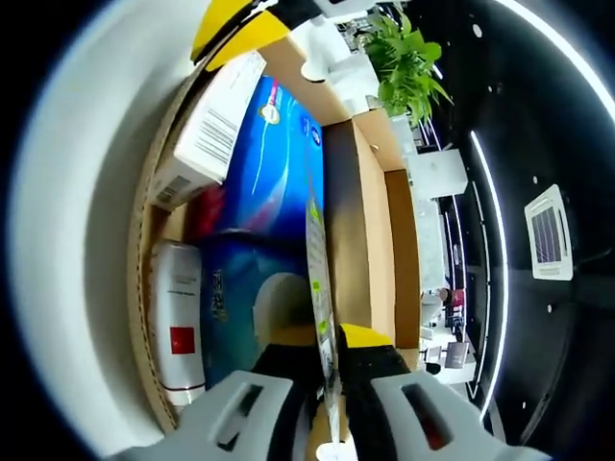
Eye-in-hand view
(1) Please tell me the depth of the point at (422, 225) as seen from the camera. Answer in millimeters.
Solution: 941
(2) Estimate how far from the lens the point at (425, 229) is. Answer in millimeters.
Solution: 936
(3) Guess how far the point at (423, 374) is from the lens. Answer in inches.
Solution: 2.1
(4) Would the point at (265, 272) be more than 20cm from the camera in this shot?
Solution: No
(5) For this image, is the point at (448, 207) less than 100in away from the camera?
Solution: No
